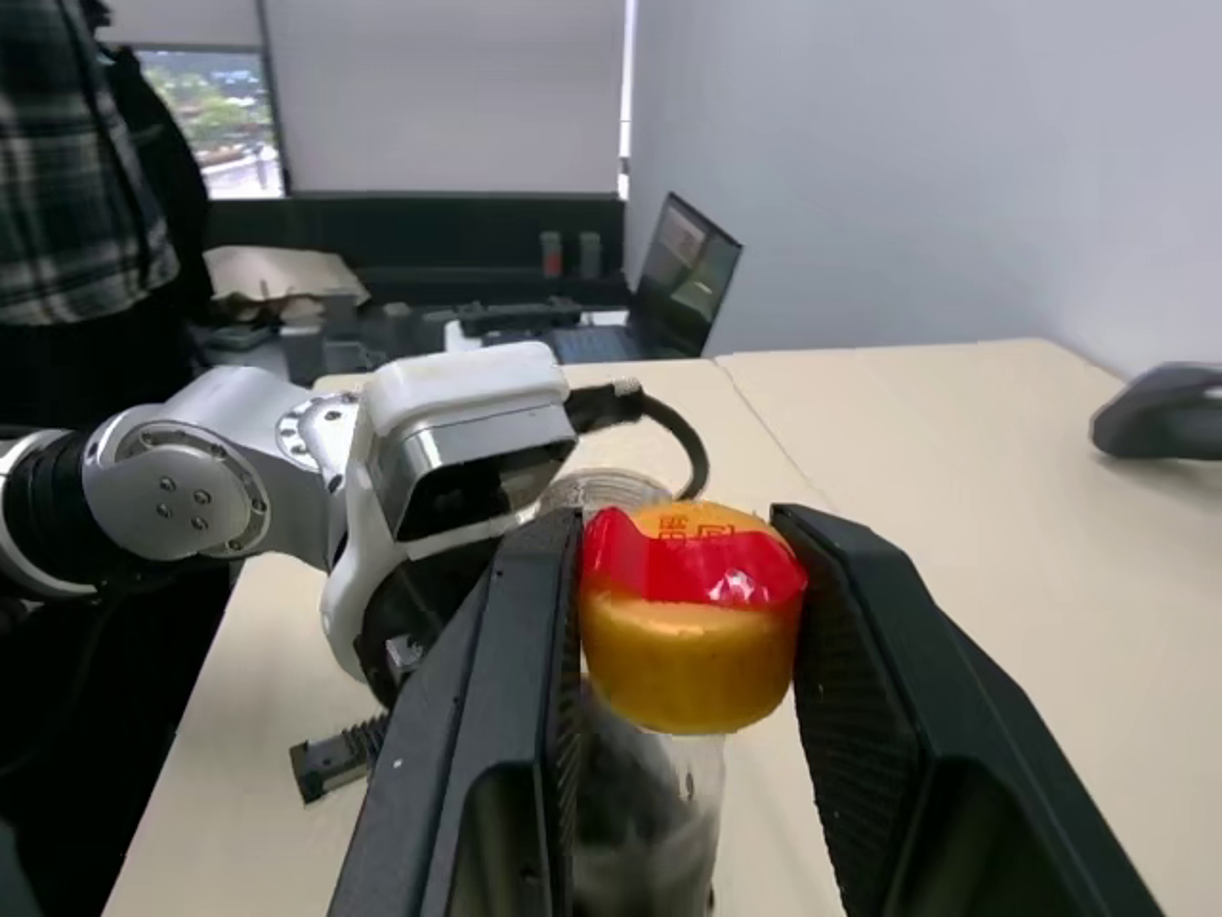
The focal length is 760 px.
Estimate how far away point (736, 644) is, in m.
0.079
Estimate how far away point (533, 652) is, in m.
0.068
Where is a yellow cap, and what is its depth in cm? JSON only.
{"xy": [688, 614], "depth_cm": 8.0}
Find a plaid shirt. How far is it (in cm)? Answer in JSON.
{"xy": [88, 172], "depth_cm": 64.4}
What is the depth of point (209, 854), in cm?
29.6
